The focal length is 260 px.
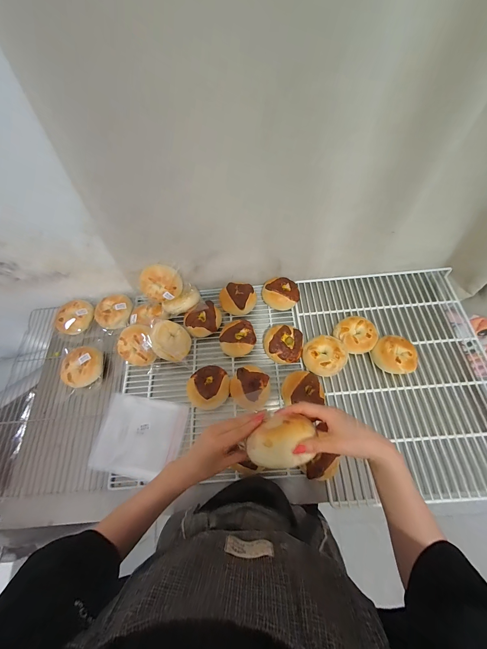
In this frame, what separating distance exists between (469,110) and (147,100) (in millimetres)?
489

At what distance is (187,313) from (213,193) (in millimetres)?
325

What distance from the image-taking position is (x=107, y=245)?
0.620 meters

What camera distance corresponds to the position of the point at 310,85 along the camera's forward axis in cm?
43.8

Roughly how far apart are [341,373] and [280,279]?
313mm

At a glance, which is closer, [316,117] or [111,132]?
[111,132]

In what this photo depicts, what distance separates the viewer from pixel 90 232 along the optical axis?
1.906 feet

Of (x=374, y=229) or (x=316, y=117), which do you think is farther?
(x=374, y=229)

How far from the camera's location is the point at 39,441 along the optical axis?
647mm

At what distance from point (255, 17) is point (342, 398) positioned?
29.37 inches

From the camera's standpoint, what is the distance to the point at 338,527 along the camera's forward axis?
104.5 centimetres

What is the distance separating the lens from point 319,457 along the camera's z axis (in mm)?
562

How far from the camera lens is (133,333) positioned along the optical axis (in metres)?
0.681

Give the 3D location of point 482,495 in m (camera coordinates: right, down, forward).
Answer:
(0.502, 0.360, 0.545)

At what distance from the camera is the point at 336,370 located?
0.656 m

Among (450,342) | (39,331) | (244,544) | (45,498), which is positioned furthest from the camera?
(39,331)

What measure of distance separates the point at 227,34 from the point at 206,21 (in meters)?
0.034

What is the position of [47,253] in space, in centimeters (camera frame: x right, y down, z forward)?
(-48.7, -17.6, 64.4)

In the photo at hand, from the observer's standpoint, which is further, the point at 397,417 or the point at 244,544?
the point at 397,417

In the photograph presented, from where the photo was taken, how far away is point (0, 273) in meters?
0.688

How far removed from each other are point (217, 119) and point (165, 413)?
644 mm

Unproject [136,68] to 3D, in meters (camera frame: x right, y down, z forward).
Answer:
(-0.160, -0.383, 0.388)

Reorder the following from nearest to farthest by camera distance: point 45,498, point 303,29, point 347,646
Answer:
point 347,646 → point 303,29 → point 45,498
